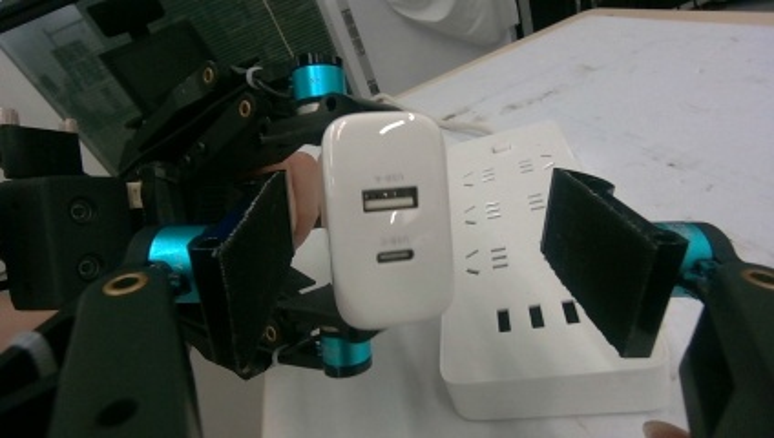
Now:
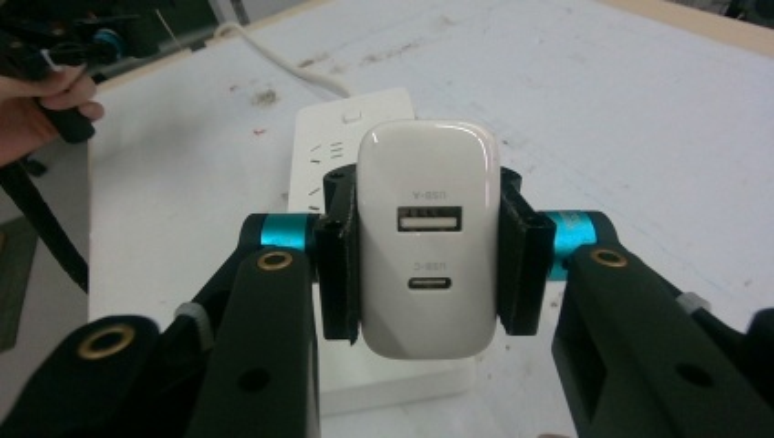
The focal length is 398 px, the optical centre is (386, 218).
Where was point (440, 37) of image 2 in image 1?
[582, 81]
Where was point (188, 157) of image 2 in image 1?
hidden
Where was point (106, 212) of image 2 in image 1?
hidden
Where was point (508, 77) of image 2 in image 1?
[666, 106]
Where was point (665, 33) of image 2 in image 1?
out of view
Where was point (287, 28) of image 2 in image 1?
[429, 92]
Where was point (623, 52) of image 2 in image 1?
out of view
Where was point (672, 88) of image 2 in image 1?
out of view
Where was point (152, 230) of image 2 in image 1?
[318, 253]
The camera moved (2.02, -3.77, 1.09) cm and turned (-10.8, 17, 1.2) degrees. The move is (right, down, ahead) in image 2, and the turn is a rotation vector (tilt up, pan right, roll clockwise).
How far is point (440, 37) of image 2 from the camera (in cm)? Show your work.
Same point in image 1: (582, 81)
Lens distortion: small
With the camera's turn undone = (582, 81) rotated by (10.8, -17, -1.2) degrees = (457, 5)
Disparity in y = 5 - 37 = -32 px
Pixels from centre = 5 - 218 = -213 px
Depth = (focal length · move down - pixels from centre · move ahead) / disparity = (398 · (-3.77) - (-213) · 1.09) / (-32) = (-1500.46 - (-232.17)) / (-32) = -1268.29 / (-32) = 39.6 cm
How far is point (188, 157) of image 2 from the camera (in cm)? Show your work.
Same point in image 1: hidden, so can't triangulate
Depth by eye ≈ 34.0 cm
